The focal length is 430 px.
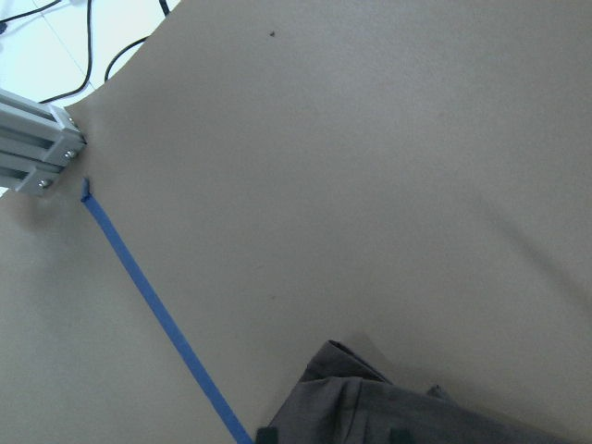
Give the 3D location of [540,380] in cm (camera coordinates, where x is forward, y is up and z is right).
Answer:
(22.0, -8.3, 12.6)

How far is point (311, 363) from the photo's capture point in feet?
0.834

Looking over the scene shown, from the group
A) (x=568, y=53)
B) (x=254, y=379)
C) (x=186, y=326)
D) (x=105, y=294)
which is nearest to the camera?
(x=568, y=53)

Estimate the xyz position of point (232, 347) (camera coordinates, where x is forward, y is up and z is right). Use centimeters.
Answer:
(28.0, -8.3, -4.2)

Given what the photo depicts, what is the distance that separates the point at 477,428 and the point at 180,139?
260 millimetres

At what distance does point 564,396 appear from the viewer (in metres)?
0.216

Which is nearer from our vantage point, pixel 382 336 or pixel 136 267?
pixel 382 336

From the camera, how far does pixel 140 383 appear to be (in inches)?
11.82

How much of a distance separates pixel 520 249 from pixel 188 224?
20.9 cm

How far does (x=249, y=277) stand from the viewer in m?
0.281

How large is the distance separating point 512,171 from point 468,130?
33 millimetres

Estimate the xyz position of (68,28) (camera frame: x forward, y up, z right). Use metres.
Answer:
(0.501, 0.226, -0.268)

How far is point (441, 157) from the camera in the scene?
0.816 feet

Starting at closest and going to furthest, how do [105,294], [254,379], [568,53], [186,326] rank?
1. [568,53]
2. [254,379]
3. [186,326]
4. [105,294]

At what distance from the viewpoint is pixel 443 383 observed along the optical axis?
235 mm

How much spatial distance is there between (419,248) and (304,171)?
0.086 metres

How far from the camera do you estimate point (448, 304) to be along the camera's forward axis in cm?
23.9

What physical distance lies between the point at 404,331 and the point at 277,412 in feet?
0.304

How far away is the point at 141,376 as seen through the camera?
301mm

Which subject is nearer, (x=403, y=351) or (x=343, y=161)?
(x=403, y=351)

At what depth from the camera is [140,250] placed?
1.023 ft

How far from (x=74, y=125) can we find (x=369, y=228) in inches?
9.45

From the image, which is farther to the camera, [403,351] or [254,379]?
[254,379]
